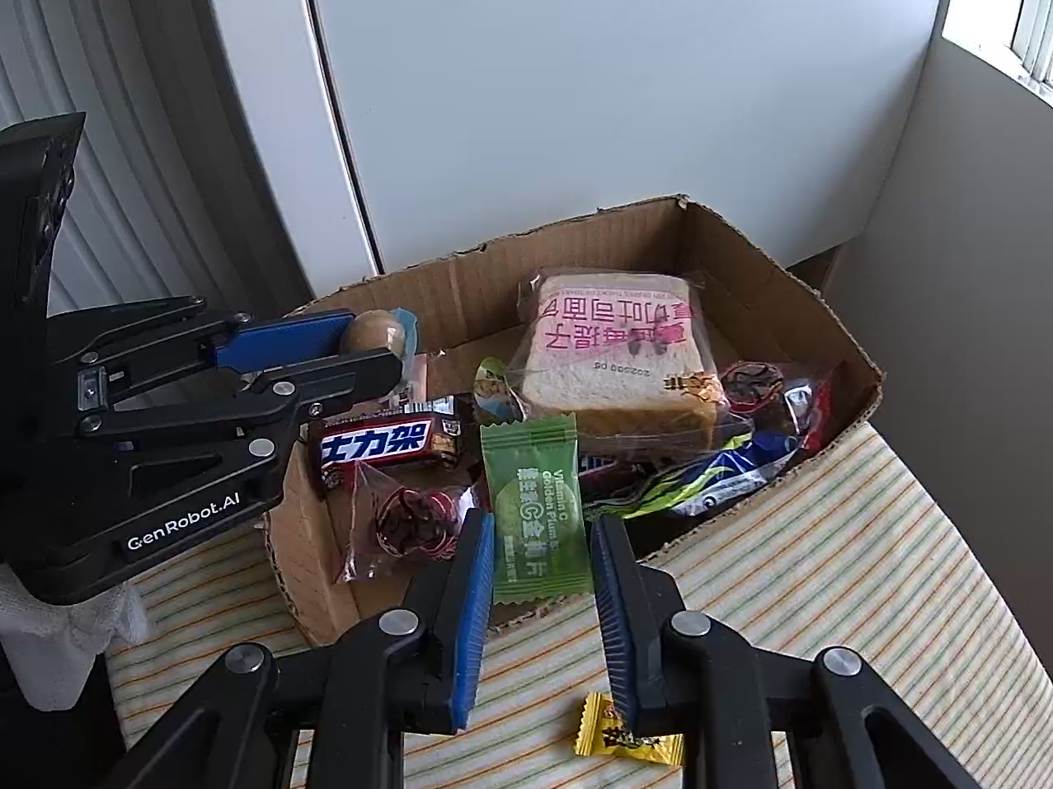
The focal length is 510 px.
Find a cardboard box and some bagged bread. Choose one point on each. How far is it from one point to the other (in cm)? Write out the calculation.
Cardboard box: pixel (761, 313), depth ≈ 25.5 cm
Bagged bread: pixel (614, 350), depth ≈ 21.7 cm
Offset across the image ≈ 9.3 cm
Depth offset = 25.5 − 21.7 = 3.8 cm
Straight-line distance = √(offset across the image² + depth offset²) = √(9.3² + 3.8²) = 10.0 cm
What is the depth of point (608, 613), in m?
0.089
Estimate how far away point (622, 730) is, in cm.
16.2
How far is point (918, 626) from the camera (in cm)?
17.8
